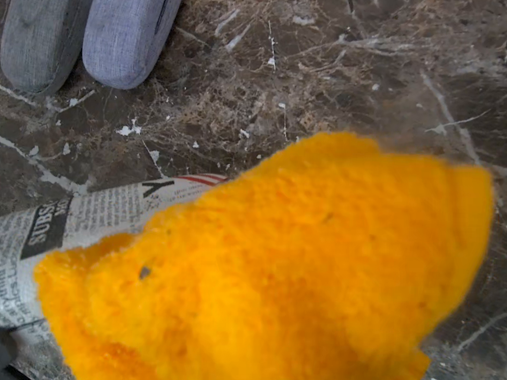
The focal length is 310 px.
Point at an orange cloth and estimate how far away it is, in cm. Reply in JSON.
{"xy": [243, 324], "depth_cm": 6.2}
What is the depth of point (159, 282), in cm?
6.6
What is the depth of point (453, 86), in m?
0.186
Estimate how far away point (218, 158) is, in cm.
23.0
